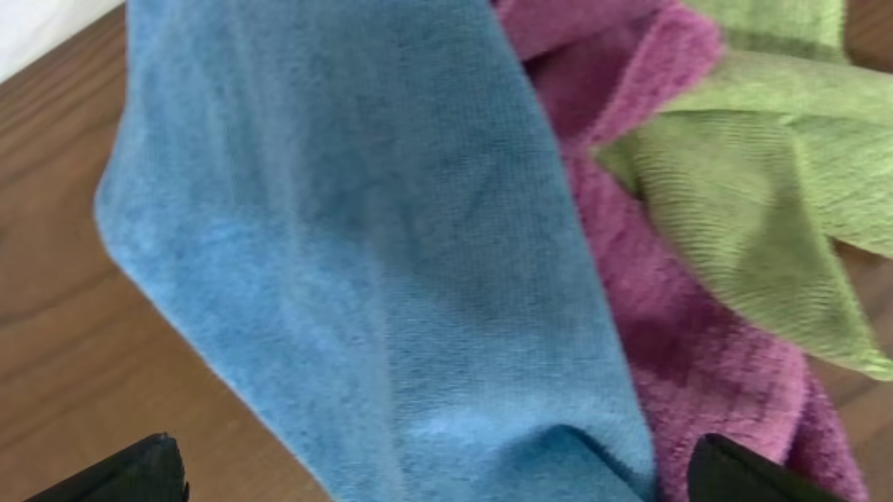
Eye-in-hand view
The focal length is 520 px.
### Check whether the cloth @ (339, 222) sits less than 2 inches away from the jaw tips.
no

